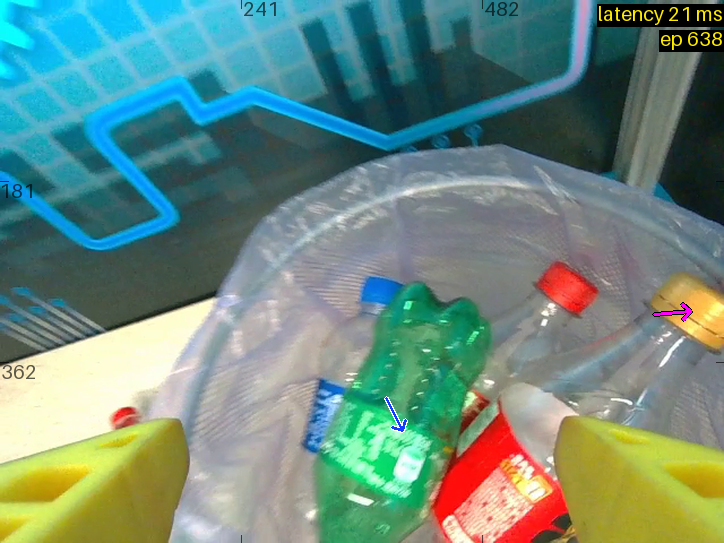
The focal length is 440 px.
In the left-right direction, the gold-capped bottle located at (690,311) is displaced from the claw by 12.6 centimeters right.
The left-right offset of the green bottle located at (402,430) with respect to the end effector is 1.6 centimeters right.
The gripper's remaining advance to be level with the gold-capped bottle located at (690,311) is 8.0 centimeters.
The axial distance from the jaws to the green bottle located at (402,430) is 8.0 centimeters.
